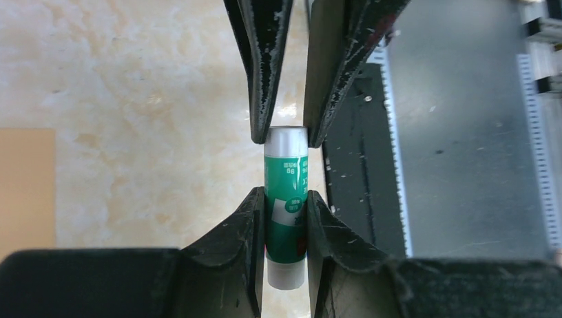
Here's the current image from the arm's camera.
viewer distance to the spot at (189,200) ... 342 mm
real distance the spot at (60,246) to the spot at (219,7) ... 327 mm
the spot at (372,9) distance from viewpoint ... 87 mm
point-to-point distance the spot at (318,117)–the spot at (372,9) ... 43 mm
distance camera to the spot at (318,117) ... 118 mm
larger camera distance the spot at (443,239) or the spot at (60,246) ... the spot at (443,239)
measured distance the spot at (139,34) to the spot at (189,200) ... 201 mm
lens-to-spot at (219,7) distance ... 385 mm
